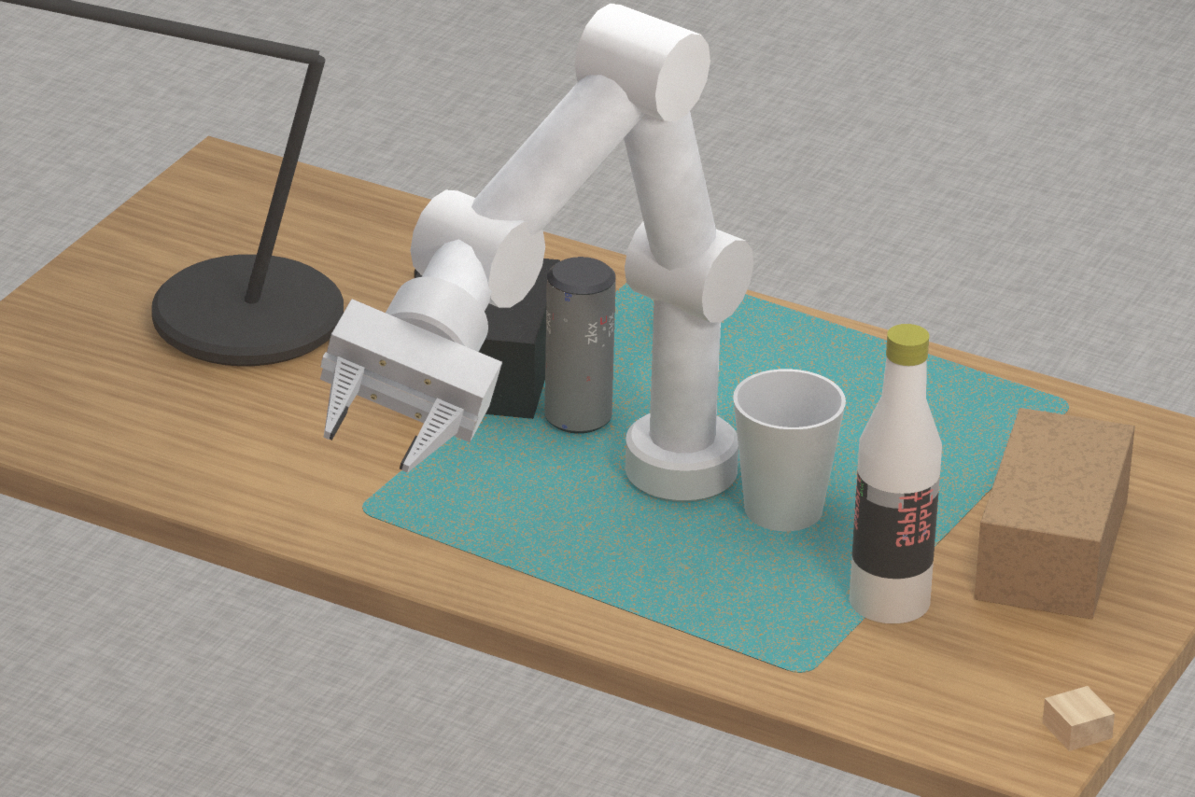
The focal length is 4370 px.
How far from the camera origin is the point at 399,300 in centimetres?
307.1

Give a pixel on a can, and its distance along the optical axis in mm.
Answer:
(580, 344), 3371 mm

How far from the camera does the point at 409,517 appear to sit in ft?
10.88

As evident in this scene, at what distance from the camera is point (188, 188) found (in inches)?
146.93

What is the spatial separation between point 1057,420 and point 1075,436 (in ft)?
0.08

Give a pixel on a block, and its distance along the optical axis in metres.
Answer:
(1078,718), 3.084 metres

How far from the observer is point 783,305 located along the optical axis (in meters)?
3.59

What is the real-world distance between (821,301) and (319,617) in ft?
2.91

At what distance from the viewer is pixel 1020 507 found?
3.22 meters

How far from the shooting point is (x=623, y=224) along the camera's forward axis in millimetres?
5449

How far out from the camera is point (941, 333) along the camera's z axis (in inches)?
206.56

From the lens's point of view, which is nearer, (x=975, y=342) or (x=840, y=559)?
(x=840, y=559)

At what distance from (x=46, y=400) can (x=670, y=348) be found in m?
0.52

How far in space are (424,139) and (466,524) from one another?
92.70 inches

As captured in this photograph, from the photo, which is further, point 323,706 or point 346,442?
point 323,706

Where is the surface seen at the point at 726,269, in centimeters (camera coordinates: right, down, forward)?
(9.6, -9.6, 324.9)

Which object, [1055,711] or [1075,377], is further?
[1075,377]

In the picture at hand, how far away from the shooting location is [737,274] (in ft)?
10.71

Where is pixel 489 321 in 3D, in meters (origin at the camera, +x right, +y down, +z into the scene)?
(-0.084, -0.060, 3.423)
